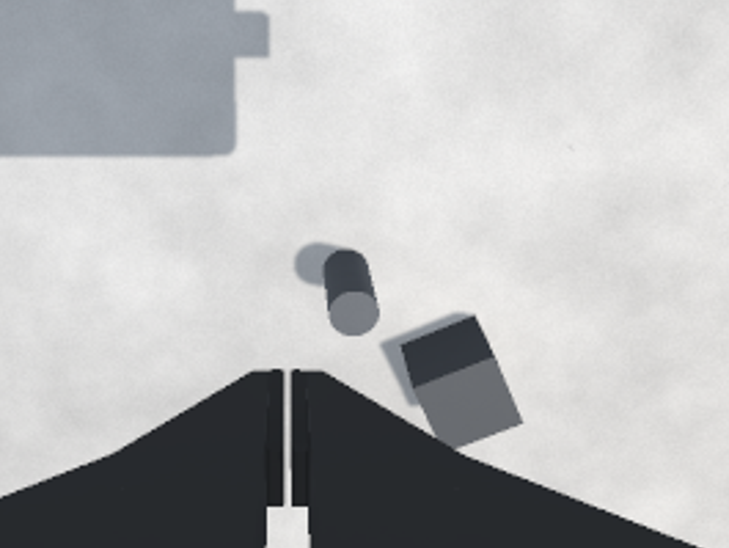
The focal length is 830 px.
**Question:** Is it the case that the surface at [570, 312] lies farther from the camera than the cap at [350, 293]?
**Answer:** yes

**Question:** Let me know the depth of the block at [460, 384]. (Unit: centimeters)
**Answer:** The camera is 24.6 cm from the block at [460, 384].

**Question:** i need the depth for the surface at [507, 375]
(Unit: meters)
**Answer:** Maybe 0.277 m.

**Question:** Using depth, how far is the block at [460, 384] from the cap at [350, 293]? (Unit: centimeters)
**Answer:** Estimated: 4.6 cm.

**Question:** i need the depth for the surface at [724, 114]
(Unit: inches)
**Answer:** 9.7 in, roughly.

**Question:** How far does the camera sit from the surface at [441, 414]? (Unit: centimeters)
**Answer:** Its depth is about 25.0 cm.

